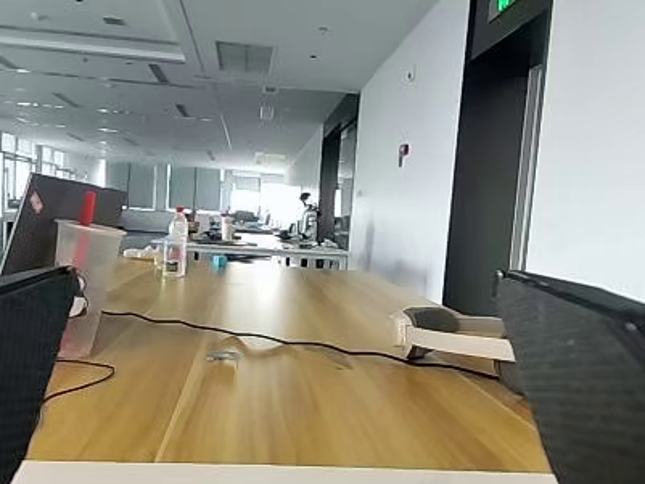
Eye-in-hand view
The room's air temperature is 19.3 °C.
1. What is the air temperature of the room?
The room's air temperature is 19.3 °C.
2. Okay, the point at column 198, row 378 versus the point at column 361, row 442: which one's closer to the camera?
The point at column 361, row 442, I think.
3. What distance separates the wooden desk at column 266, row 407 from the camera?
Depth: 497 millimetres.
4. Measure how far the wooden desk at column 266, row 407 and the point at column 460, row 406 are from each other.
Straight line: 219 millimetres.
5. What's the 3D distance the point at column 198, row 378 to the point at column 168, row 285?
Straight line: 681 millimetres.
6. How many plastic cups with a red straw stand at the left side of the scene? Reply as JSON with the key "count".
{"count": 1}
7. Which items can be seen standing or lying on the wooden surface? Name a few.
Plastic cup, clear bottle, black cable
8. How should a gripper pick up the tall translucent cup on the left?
Grip it gently around its sides and keep it upright so that it isn't crushed or spilled.
